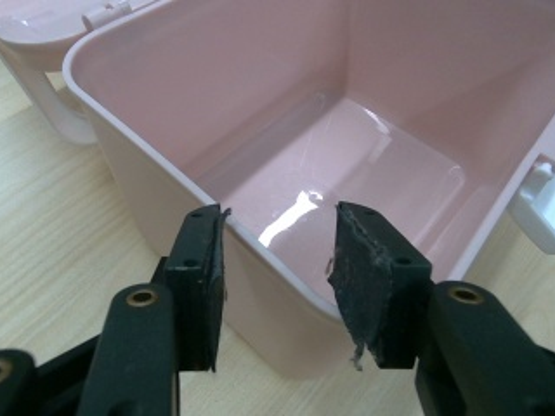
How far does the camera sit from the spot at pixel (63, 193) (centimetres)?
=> Estimated at 25.3 cm.
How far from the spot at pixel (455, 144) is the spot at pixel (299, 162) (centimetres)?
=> Roughly 11.8 cm in a straight line.
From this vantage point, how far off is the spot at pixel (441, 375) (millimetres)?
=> Its depth is about 67 mm.
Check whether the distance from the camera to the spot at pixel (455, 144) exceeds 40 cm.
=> no
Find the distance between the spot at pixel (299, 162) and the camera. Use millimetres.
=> The depth is 282 mm.
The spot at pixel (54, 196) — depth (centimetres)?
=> The camera is 25.0 cm from the spot at pixel (54, 196).
